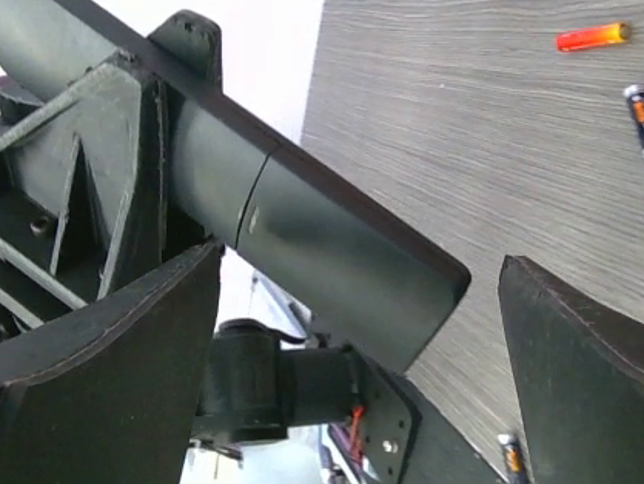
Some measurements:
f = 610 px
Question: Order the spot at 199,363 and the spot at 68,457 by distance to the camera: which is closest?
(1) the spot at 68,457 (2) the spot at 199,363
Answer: (1) the spot at 68,457

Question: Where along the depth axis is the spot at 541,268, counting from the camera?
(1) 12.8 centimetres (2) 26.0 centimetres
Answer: (1) 12.8 centimetres

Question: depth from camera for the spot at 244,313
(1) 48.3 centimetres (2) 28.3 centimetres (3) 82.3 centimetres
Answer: (3) 82.3 centimetres

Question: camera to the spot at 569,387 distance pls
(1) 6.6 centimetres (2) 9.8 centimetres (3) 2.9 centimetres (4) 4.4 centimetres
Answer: (2) 9.8 centimetres

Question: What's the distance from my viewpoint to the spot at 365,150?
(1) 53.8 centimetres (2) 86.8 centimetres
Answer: (1) 53.8 centimetres

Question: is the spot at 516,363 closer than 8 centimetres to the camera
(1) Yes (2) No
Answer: (2) No

